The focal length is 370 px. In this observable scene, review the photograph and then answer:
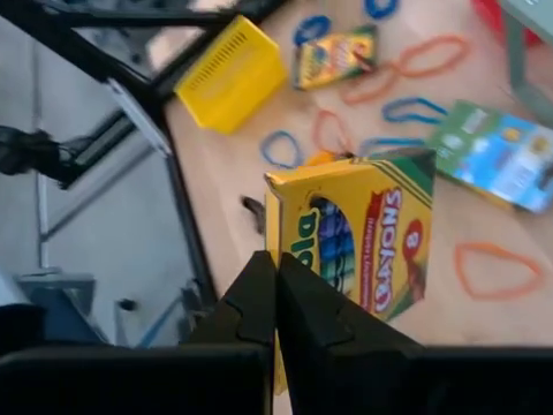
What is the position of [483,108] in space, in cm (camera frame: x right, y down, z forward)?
(19.7, -9.5, 37.7)

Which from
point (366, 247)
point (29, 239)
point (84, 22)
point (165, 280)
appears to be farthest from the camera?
point (29, 239)

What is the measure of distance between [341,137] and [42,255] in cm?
234.5

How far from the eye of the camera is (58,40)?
511 mm

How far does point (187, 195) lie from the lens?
57.8 cm

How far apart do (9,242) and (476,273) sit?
294.1 centimetres

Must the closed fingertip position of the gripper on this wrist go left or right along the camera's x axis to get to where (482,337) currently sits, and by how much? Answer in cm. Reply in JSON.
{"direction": "right", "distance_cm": 17.8}

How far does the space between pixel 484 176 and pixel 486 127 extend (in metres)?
0.05

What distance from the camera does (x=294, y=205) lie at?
4.34 inches

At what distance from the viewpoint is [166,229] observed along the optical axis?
172.8cm

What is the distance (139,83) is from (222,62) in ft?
0.54

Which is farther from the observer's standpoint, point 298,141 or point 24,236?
point 24,236

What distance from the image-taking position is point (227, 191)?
0.54m

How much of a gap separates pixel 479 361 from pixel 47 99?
342.2 cm

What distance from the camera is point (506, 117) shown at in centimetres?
36.4

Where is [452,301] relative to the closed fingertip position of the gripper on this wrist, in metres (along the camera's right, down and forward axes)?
(0.162, 0.069, 0.253)

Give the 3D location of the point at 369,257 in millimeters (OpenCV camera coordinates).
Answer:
(31, 17, 132)

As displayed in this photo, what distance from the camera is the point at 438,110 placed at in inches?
16.77

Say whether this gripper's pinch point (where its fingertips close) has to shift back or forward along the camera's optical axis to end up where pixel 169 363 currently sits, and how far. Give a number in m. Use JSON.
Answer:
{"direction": "back", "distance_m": 0.077}

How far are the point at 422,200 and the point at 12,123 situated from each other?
12.345ft

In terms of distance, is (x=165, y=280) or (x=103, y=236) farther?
(x=103, y=236)

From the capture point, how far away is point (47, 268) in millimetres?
2124

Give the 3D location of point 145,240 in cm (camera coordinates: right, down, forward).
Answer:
(-63.9, 15.9, 177.3)

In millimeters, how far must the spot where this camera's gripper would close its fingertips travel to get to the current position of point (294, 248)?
8

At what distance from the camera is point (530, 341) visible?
0.33 meters

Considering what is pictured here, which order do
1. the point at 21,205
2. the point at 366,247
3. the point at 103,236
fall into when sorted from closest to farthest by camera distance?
the point at 366,247 < the point at 103,236 < the point at 21,205
